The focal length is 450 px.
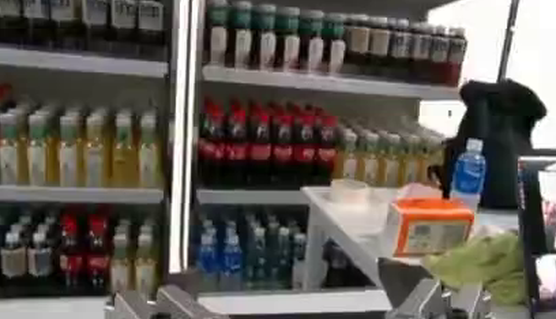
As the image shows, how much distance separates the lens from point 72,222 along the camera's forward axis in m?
1.288

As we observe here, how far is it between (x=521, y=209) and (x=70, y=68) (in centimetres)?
109.6

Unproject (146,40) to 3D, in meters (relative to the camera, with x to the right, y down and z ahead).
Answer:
(-0.372, -0.335, 1.269)

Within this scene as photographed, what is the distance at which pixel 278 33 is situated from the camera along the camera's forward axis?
1.349 meters

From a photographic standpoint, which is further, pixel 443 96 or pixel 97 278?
pixel 443 96

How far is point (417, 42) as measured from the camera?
4.788 feet

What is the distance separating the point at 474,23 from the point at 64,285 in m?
1.978

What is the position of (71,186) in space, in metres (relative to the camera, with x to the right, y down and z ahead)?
(-0.576, 0.075, 1.238)

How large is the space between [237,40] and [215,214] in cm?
59.1

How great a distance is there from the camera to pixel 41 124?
120.3 centimetres

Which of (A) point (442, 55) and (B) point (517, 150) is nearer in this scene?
(B) point (517, 150)

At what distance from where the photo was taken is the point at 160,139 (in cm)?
129.8

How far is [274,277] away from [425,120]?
0.946 m

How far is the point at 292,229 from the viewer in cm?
150.0

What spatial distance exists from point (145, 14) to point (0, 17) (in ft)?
1.183

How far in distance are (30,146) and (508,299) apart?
1.176 m

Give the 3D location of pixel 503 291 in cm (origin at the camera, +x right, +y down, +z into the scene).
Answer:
(34.6, 20.2, 66.9)

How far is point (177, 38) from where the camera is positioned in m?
1.106

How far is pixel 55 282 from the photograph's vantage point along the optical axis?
1.279 m

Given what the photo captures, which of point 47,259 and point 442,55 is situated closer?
point 47,259

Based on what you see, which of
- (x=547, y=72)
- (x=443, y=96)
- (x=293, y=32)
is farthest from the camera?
(x=547, y=72)

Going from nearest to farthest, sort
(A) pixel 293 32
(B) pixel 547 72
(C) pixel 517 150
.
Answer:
(C) pixel 517 150 → (A) pixel 293 32 → (B) pixel 547 72

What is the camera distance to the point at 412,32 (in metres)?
1.458
